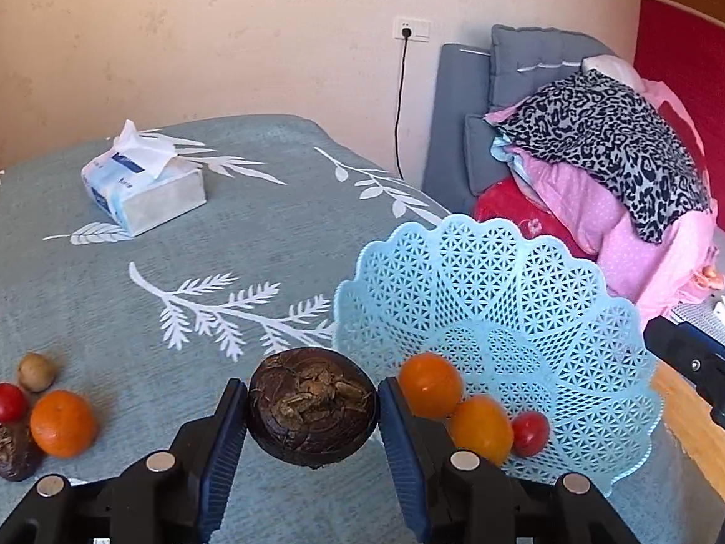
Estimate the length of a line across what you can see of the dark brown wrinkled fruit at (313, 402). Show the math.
Physical size ≈ 3.8 cm
Opposite edges: (301, 467), (324, 348)
Apparent size = sqrt((324 - 301)^2 + (467 - 348)^2) = 121 px
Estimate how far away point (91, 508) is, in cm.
6.2
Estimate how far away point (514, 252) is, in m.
0.267
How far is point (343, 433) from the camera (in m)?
0.105
